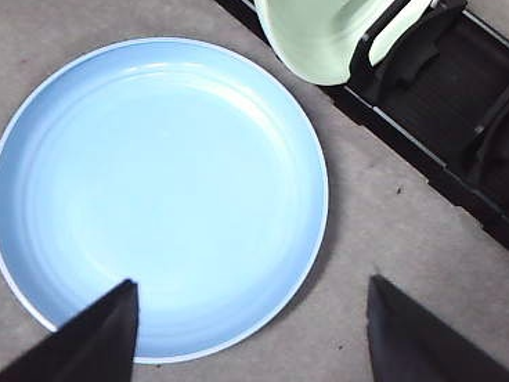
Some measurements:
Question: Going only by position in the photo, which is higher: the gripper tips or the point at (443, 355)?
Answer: The gripper tips

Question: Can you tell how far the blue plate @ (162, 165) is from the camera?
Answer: Around 39.8 cm

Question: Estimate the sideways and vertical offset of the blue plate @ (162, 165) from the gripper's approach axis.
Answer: 5.7 cm to the left; 8.2 cm down

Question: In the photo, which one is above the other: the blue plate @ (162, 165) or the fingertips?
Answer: The blue plate @ (162, 165)

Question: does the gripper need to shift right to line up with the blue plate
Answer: No

